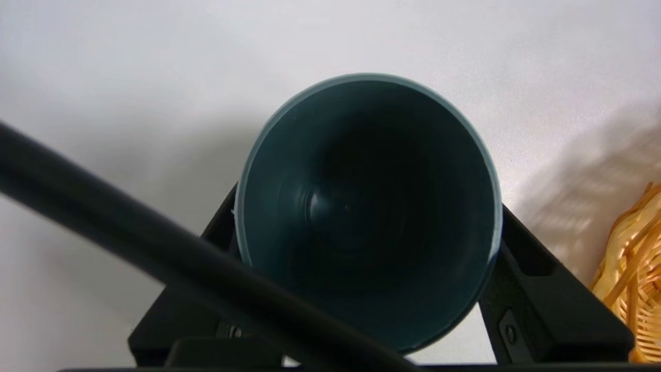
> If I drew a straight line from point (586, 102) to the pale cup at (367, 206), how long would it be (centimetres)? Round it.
15 centimetres.
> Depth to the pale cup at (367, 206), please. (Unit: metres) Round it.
0.16 metres.
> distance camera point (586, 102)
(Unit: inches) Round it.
8 inches.
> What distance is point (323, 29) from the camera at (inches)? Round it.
8 inches.
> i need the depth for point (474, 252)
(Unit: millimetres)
92 millimetres.
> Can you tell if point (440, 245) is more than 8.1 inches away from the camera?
No.
